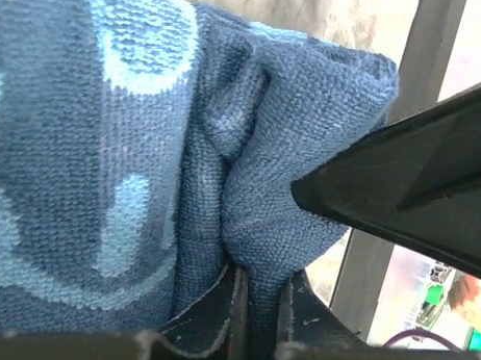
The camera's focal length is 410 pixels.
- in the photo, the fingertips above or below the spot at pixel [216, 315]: above
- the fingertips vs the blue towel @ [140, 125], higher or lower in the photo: lower
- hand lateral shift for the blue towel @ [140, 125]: 0.027 m to the left
